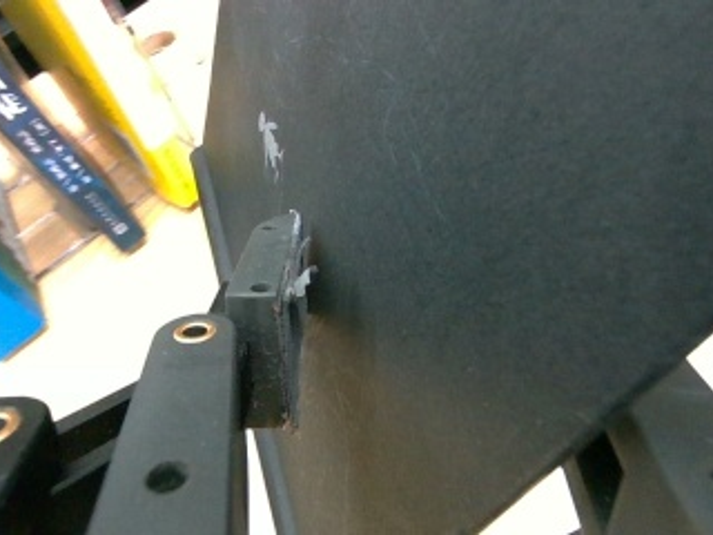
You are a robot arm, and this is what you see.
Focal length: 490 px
Can you tell if the surface at 671,56 is closer to the camera than the surface at 3,333? True or false? true
From where this photo was taken, how far away is the black cover at pixel 522,201? around 5.3 cm
What depth does the camera see the surface at 301,487 at? around 13.3 cm
Give me the depth of the surface at 18,377. around 21.7 cm
Along the viewing direction, how far away is the surface at 161,174? around 24.4 cm
what depth is the surface at 145,27 at around 44.6 cm
Along the viewing direction, how far away is the surface at 440,237? around 6.7 cm
